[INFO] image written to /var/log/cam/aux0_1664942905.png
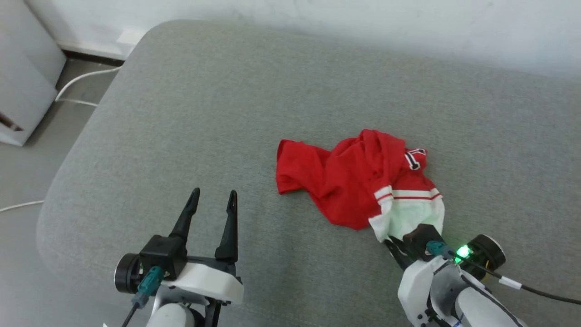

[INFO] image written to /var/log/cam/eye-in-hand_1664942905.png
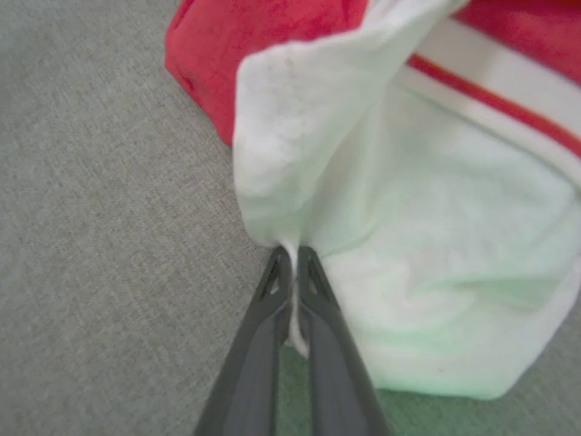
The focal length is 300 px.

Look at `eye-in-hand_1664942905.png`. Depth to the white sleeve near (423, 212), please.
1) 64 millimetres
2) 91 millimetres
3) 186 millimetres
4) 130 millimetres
2) 91 millimetres
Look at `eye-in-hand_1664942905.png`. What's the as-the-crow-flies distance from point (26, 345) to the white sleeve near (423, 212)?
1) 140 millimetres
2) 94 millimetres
1) 140 millimetres
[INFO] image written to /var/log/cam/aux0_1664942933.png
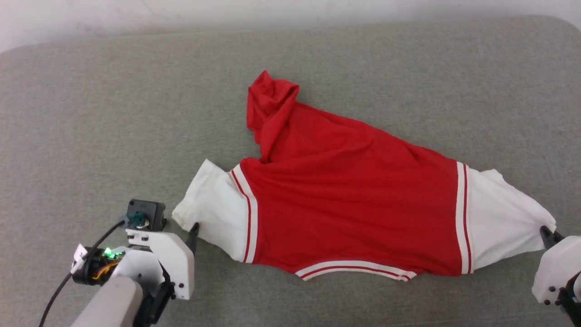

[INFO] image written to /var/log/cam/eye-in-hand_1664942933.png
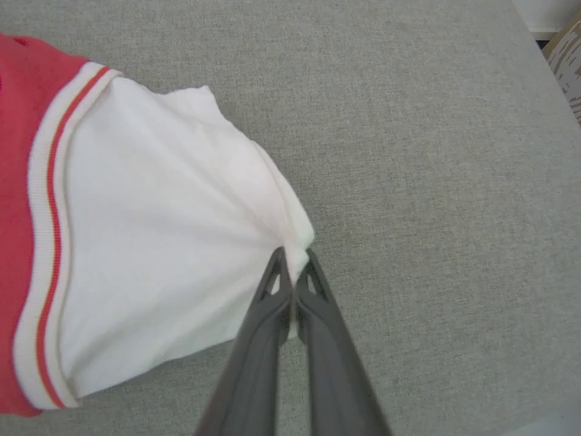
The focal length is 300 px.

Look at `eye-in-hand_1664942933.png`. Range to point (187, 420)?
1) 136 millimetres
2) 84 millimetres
1) 136 millimetres
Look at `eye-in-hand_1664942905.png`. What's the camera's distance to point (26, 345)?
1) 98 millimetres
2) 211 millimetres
1) 98 millimetres
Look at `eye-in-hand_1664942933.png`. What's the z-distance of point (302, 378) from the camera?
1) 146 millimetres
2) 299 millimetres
1) 146 millimetres
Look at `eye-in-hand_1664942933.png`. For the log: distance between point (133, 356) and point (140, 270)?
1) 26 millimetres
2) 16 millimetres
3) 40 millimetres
3) 40 millimetres
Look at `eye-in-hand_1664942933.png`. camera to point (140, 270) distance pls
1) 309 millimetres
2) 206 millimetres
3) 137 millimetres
3) 137 millimetres
